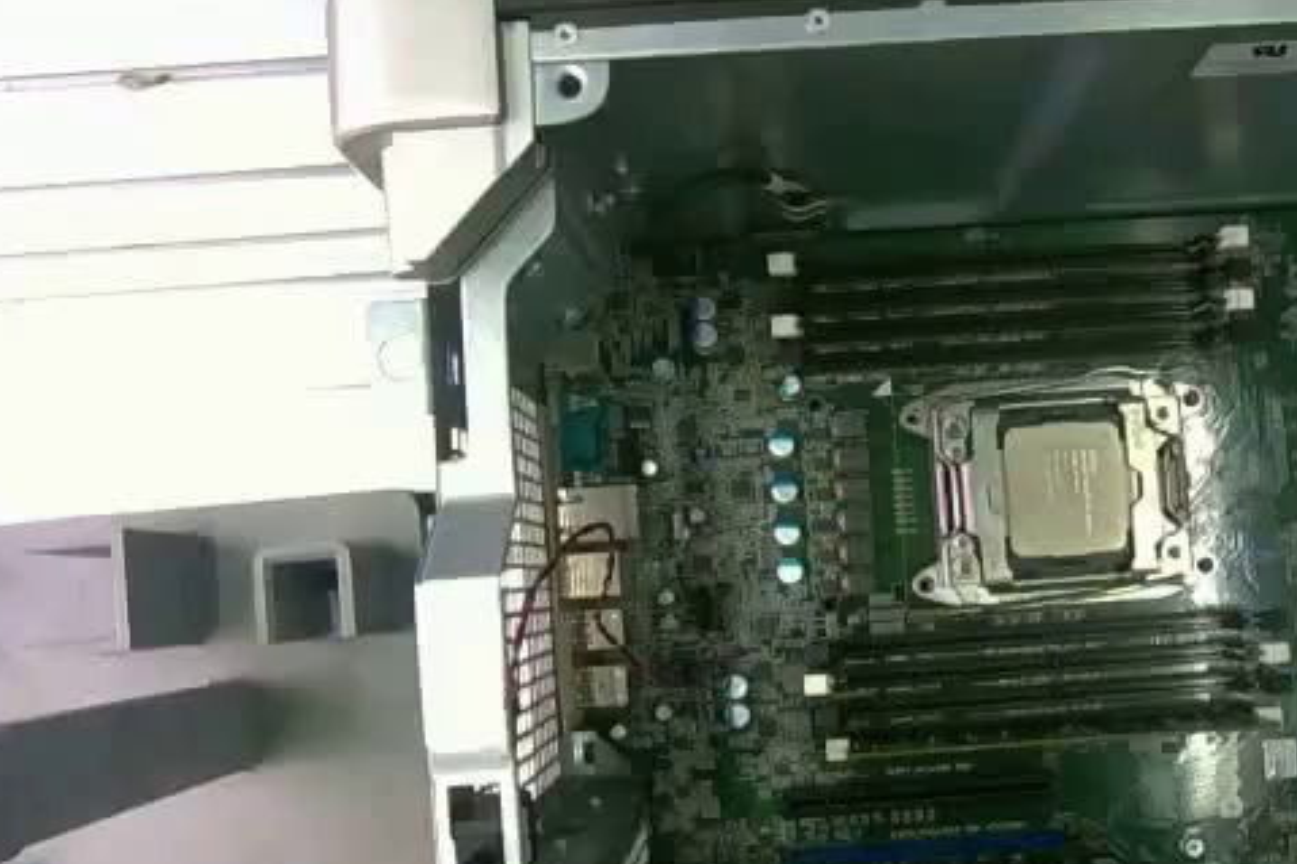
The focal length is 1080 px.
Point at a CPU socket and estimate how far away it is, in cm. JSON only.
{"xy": [1060, 475], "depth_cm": 35.3}
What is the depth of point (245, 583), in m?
0.365
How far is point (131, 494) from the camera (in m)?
0.371
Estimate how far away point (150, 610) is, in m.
0.338
